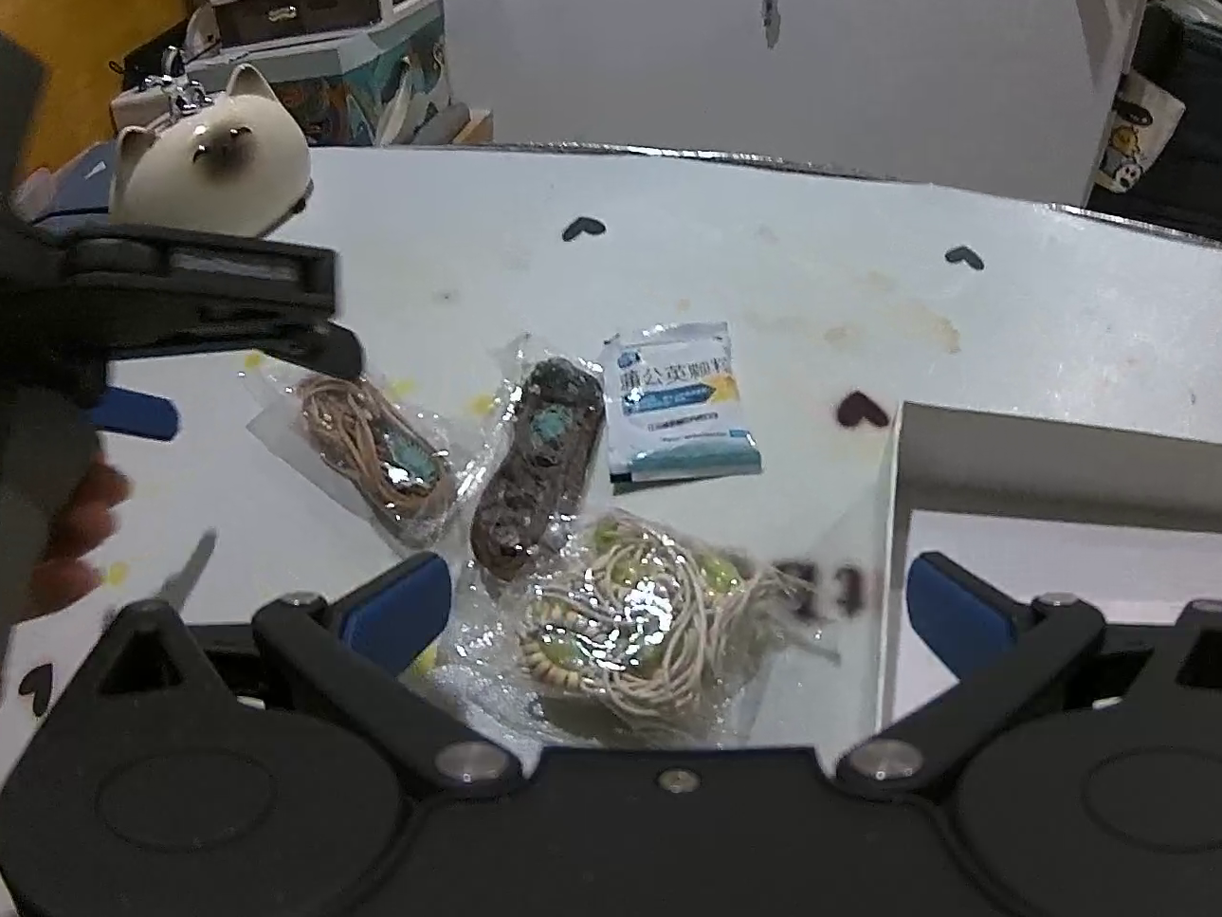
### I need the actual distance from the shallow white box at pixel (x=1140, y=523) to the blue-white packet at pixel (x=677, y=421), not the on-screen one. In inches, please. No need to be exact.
9 in.

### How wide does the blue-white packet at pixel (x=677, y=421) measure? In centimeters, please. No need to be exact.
6 cm.

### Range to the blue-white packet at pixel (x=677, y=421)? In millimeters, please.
335 mm.

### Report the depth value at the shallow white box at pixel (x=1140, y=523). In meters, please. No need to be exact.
0.29 m.

